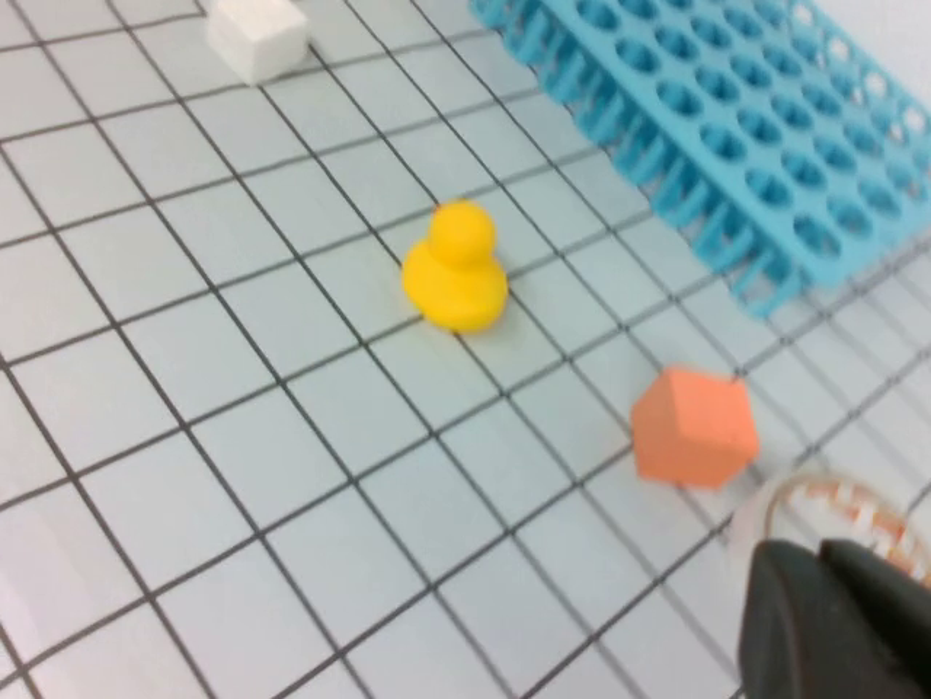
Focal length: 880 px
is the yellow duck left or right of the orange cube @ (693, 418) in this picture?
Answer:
Left.
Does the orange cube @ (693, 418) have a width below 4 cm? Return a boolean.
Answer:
False
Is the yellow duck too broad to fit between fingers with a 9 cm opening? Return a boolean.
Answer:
False
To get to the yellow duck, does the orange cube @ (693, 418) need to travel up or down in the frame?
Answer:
Up.
